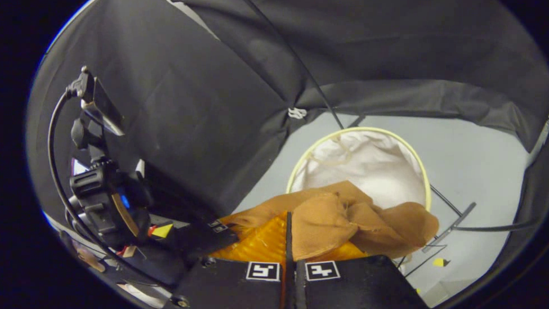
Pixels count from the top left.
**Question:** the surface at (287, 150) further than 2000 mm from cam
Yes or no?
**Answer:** no

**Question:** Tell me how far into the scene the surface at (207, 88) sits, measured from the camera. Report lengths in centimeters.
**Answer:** about 80.1 cm

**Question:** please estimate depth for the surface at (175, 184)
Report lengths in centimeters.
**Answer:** about 110.4 cm

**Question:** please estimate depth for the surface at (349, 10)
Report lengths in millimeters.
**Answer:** about 376 mm

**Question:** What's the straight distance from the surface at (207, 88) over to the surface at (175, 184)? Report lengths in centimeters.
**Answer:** about 75.9 cm

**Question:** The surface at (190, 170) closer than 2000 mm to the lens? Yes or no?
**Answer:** yes

